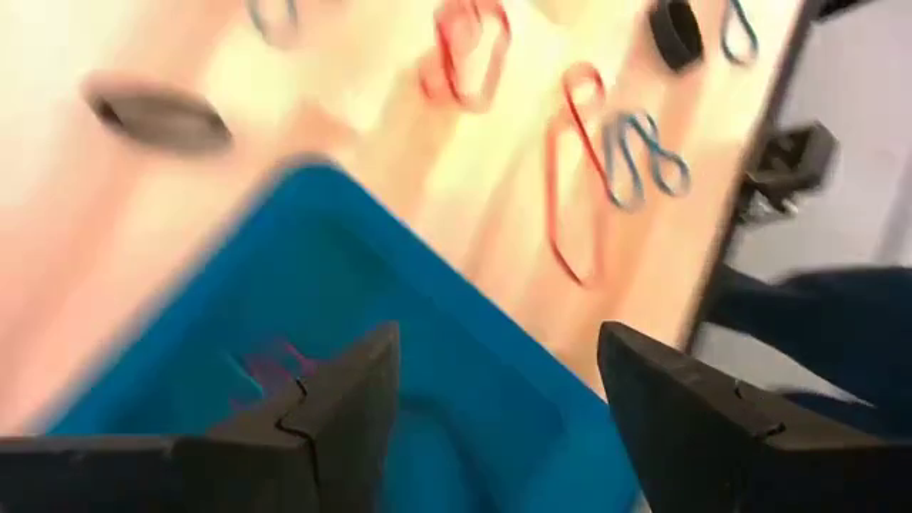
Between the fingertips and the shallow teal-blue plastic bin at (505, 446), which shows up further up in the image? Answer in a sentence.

In the image, the fingertips appear further up.

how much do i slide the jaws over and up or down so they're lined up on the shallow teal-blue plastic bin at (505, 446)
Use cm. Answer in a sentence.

The lateral and vertical move bringing the gripper in line with the shallow teal-blue plastic bin at (505, 446) is 1.9cm right and 16.3cm down.

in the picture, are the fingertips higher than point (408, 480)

Yes.

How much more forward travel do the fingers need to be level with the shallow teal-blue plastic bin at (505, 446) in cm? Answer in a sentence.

Ignoring sideways offset, the shallow teal-blue plastic bin at (505, 446) is ahead of the fingertips along the approach axis by 14.6cm.

